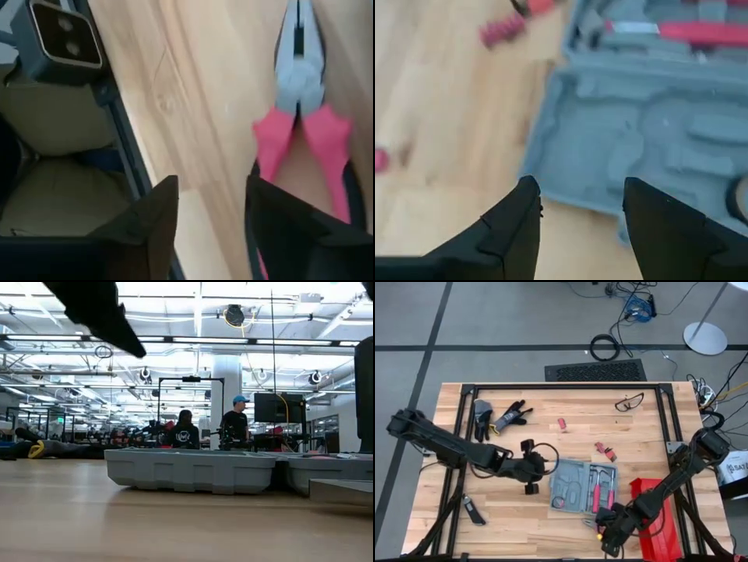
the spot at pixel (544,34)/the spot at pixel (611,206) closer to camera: The spot at pixel (611,206)
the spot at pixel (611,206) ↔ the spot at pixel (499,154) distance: 4.4 inches
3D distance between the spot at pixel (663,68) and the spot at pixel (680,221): 8.8 inches
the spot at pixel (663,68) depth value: 10.7 inches
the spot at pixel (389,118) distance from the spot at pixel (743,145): 13.2 inches
